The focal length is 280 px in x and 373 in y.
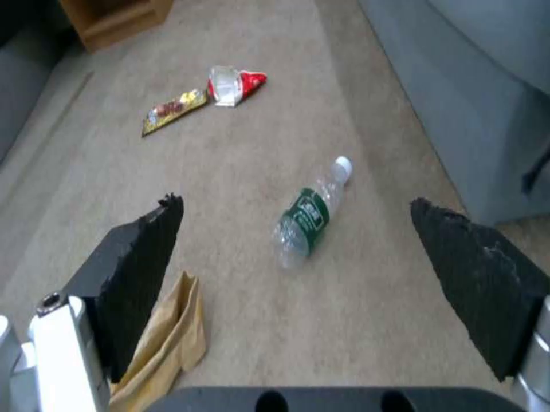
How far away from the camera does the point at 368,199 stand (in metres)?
0.469

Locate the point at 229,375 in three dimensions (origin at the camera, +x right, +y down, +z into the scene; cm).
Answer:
(-6.3, 17.2, 37.9)

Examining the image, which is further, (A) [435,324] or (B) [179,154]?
(B) [179,154]

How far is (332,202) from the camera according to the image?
0.440 metres

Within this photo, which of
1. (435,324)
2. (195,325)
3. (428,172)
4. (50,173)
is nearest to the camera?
(435,324)

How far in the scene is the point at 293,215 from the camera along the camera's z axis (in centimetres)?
40.9

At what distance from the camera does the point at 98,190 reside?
702 mm

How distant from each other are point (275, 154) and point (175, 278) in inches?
10.69

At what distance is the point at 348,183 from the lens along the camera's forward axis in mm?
499

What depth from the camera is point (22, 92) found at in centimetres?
111.1

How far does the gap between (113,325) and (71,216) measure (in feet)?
2.480

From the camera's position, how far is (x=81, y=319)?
0.061 meters

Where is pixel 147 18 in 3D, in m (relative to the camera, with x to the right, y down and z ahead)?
(-0.601, -0.663, 1.297)

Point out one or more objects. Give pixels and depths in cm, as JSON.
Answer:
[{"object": "bottle", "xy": [310, 214], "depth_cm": 41.2}]

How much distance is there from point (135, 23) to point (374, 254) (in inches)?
54.83

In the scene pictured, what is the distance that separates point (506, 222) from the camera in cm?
38.1

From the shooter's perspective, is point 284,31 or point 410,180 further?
point 284,31

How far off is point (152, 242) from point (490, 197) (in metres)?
0.405
